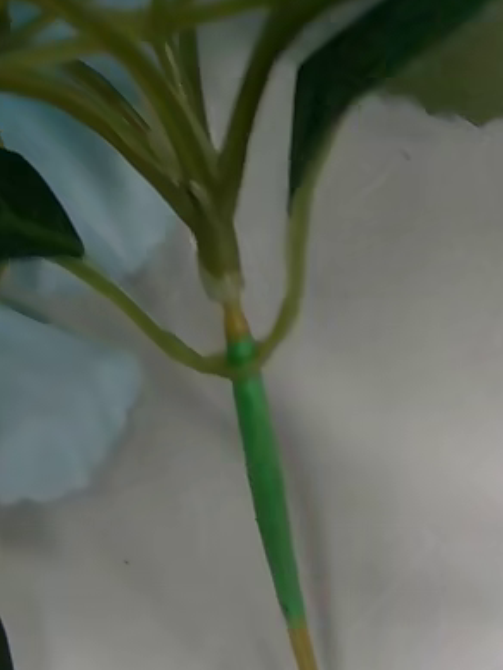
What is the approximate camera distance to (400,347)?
4.08 inches

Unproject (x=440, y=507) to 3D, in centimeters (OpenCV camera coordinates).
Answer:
(3.1, 2.8, 11.0)

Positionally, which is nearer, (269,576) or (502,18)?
(502,18)

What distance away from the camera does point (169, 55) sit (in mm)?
91

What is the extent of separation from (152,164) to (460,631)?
92 mm

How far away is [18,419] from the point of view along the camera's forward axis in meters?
0.12

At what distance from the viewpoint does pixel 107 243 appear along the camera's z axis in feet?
0.34

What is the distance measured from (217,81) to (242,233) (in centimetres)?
2.2

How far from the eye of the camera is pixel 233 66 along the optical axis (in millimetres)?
95

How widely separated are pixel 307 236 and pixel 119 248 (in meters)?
0.03

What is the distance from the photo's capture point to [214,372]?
0.357 feet

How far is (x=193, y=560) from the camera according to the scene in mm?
118

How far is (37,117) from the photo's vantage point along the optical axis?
0.311 ft

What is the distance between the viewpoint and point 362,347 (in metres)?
0.10

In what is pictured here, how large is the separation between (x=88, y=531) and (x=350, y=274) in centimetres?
6.3

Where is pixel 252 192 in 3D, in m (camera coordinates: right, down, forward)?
(0.000, -0.021, 0.100)

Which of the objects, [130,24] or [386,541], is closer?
[130,24]

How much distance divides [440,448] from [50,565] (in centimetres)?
7.0

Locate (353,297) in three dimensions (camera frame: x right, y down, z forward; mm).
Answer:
(16, -6, 103)

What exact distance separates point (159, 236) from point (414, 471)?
2.16 inches

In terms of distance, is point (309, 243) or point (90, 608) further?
point (90, 608)
